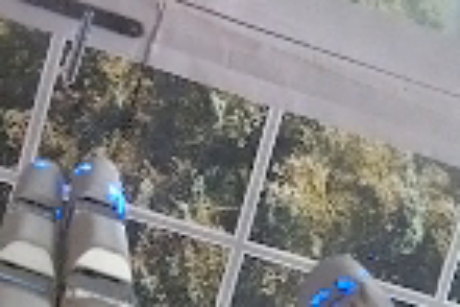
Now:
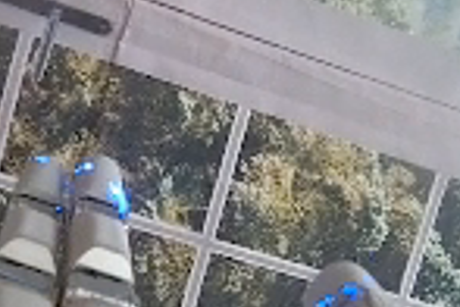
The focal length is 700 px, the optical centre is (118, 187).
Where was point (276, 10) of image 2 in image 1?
[308, 11]
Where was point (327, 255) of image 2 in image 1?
[356, 256]
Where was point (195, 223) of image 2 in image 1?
[227, 225]
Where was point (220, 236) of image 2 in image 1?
[253, 238]
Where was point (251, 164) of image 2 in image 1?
[284, 165]
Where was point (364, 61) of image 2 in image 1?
[397, 60]
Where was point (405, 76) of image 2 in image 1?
[439, 75]
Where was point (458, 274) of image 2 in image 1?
out of view
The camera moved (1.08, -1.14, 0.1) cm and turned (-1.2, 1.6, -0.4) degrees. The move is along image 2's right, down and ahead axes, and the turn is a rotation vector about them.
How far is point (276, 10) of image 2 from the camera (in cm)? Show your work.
Match in image 1: (308, 11)
Lens distortion: small, but non-square pixels can throw off triangulation
Estimated depth ≈ 59.7 cm
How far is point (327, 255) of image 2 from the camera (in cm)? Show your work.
Match in image 1: (356, 256)
Lens distortion: small, but non-square pixels can throw off triangulation
Estimated depth ≈ 62.8 cm
